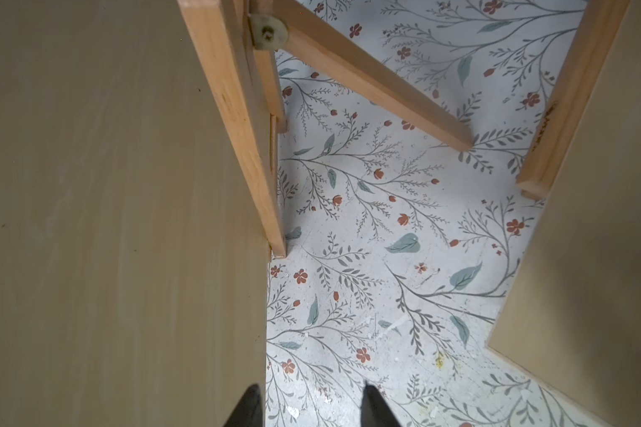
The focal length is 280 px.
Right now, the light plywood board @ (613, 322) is 15.1 centimeters from the gripper tips.
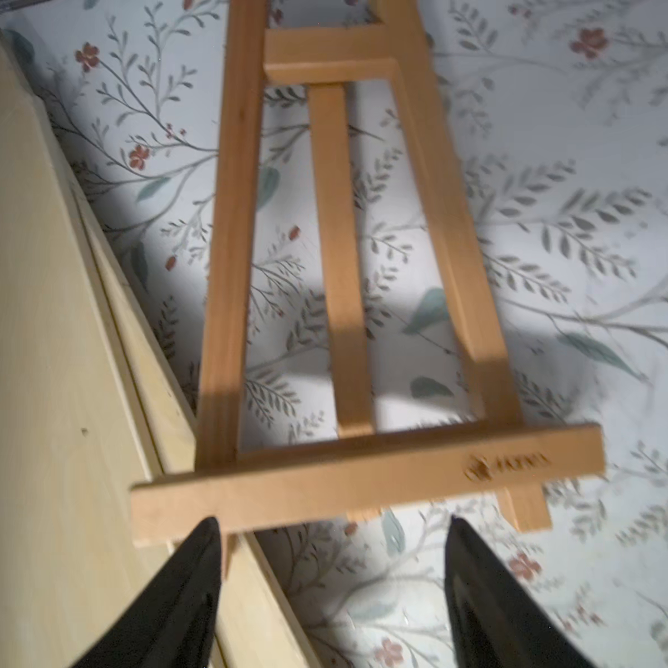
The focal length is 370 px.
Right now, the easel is 5.5 centimeters from the gripper tips.
